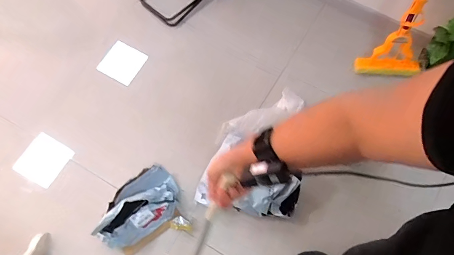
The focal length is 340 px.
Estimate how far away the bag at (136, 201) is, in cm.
123.2
